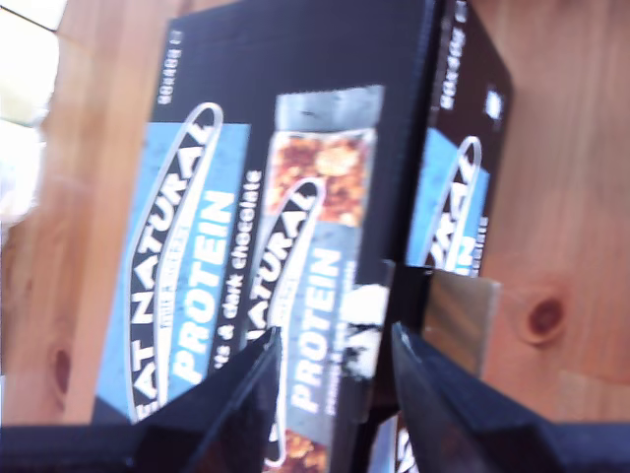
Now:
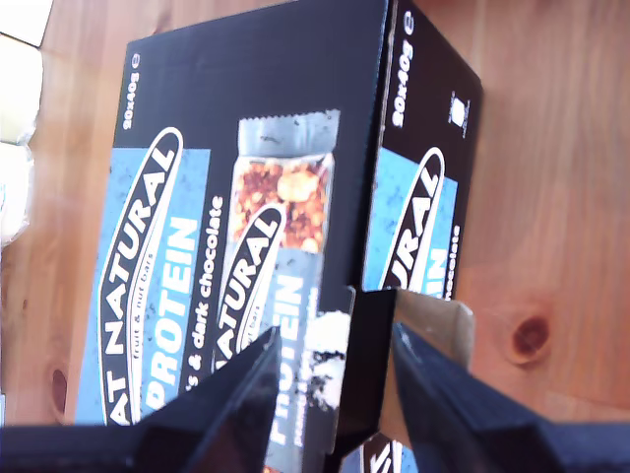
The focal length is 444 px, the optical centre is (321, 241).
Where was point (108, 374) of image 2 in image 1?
[135, 343]
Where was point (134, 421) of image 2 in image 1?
[160, 390]
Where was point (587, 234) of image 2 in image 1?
[603, 220]
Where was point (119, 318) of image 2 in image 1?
[149, 289]
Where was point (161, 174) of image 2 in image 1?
[198, 149]
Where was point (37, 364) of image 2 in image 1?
[40, 345]
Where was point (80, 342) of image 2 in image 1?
[86, 323]
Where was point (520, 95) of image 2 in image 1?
[541, 87]
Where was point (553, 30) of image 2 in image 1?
[575, 27]
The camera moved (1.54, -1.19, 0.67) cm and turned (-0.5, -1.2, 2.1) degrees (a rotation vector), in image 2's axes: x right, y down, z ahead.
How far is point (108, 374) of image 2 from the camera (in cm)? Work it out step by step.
Match in image 1: (135, 343)
Lens distortion: small
Corrected for the turn = (135, 343) rotated by (0.5, 1.2, -2.1) degrees = (150, 345)
Disparity in x = 150 − 108 = 42 px
Pixels from centre = 150 − 321 = -171 px
Depth = (focal length × move right − pixels from centre × move ahead) ÷ disparity = (444 × 1.54 − (-171) × 0.67) ÷ 42 = (683.76 − (-114.57)) ÷ 42 = 798.33 ÷ 42 = 19.0 cm
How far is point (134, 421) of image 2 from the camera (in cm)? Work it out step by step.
Match in image 1: (160, 390)
Lens distortion: small
Corrected for the turn = (160, 390) rotated by (0.5, 1.2, -2.1) degrees = (176, 390)
Disparity in x = 176 − 134 = 42 px
Pixels from centre = 176 − 321 = -145 px
Depth = (focal length × move right − pixels from centre × move ahead) ÷ disparity = (444 × 1.54 − (-145) × 0.67) ÷ 42 = (683.76 − (-97.15)) ÷ 42 = 780.91 ÷ 42 = 18.6 cm
